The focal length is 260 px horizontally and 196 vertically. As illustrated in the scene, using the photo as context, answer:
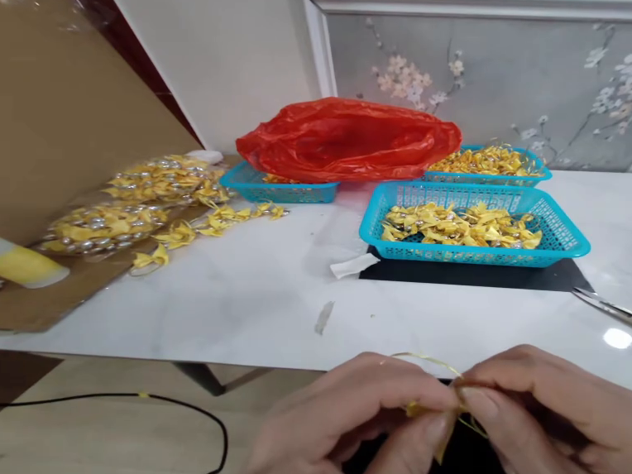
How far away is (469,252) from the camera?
0.293m

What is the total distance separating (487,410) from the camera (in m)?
0.099

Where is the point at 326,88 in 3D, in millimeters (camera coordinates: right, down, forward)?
(23, -404, 556)

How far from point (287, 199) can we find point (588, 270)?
0.511 metres

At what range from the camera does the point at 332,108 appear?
44.4 cm

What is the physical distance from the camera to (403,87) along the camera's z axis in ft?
1.652

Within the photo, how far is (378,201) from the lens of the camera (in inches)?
15.04

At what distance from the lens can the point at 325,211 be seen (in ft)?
1.603

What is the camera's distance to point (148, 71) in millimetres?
648

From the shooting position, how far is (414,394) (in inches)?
4.09

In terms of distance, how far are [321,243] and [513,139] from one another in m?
0.538

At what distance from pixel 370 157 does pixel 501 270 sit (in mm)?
305

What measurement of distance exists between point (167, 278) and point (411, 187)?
386mm

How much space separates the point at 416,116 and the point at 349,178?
7.39 inches

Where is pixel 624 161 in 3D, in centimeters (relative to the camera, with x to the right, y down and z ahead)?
(71.7, -24.2, 43.8)

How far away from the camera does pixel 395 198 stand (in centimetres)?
44.2

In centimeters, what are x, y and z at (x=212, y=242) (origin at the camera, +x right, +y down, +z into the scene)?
(-14.2, 0.9, 45.4)

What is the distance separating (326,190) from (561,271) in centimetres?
40.4
